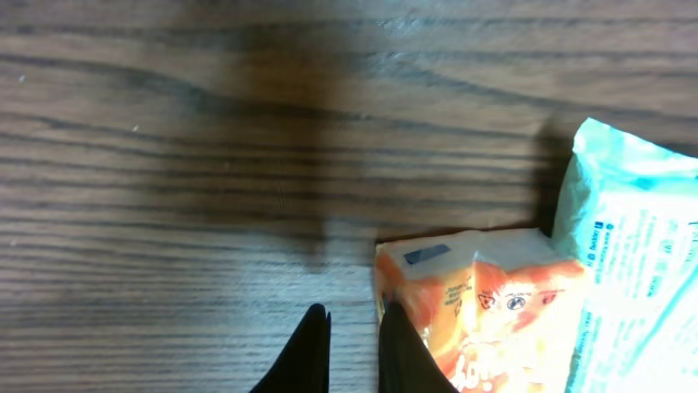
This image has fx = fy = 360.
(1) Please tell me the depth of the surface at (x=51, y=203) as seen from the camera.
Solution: About 3.7in from the camera.
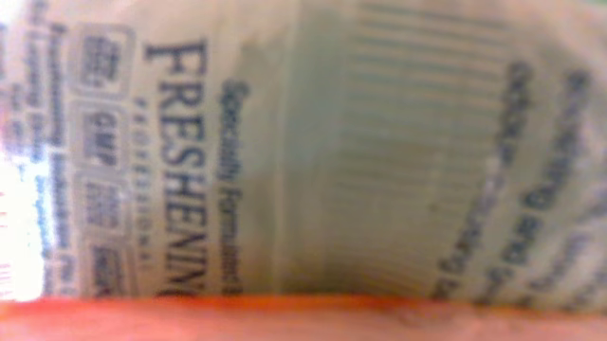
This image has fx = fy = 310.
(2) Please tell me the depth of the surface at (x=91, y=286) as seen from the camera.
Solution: About 2.6in from the camera.
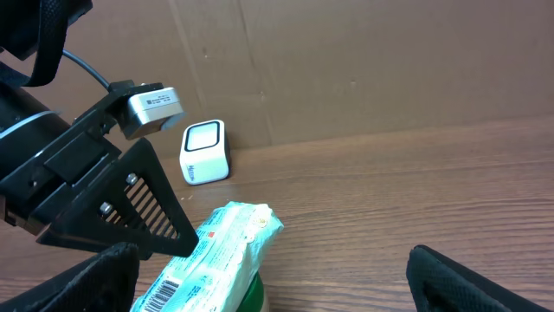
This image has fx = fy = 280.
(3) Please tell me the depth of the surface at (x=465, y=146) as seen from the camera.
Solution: About 18.8in from the camera.
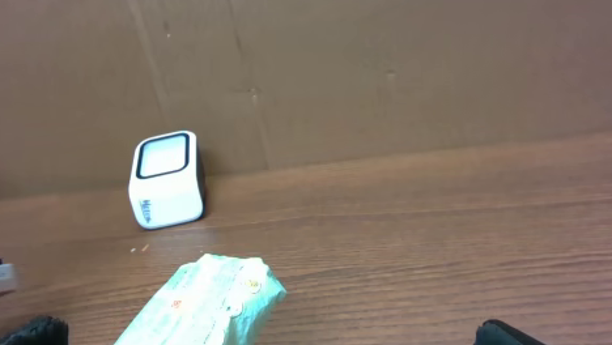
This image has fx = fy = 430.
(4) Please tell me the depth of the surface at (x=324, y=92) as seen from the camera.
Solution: About 23.5in from the camera.
